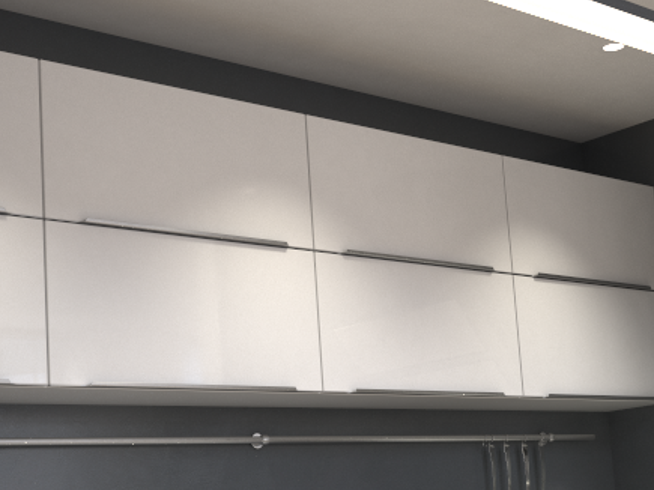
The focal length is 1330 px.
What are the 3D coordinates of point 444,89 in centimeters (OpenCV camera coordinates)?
(39, -52, 446)

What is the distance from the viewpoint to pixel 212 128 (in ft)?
11.8

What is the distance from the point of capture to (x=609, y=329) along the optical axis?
178 inches

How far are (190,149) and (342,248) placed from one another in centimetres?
55

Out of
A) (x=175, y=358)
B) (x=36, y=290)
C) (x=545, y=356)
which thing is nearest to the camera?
(x=36, y=290)

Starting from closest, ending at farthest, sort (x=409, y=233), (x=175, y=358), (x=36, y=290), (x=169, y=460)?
1. (x=36, y=290)
2. (x=175, y=358)
3. (x=169, y=460)
4. (x=409, y=233)

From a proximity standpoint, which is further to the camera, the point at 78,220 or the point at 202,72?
the point at 202,72

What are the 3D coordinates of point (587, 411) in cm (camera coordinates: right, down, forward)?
(96, 61, 485)

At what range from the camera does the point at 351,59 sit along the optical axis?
414 centimetres

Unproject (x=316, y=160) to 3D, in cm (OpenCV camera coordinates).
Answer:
(-3, -24, 381)

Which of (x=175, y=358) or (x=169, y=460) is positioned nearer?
(x=175, y=358)

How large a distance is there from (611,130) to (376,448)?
1.65 meters

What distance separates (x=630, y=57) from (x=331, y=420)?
150 centimetres

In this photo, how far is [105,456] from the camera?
354cm

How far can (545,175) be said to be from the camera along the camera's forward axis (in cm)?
446

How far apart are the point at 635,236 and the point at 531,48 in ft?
3.14

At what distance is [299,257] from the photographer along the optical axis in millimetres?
3696

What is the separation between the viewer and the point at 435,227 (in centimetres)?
407

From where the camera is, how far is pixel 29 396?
10.8ft

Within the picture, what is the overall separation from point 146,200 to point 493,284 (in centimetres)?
127

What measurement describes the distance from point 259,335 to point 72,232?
1.92ft

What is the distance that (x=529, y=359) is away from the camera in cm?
423
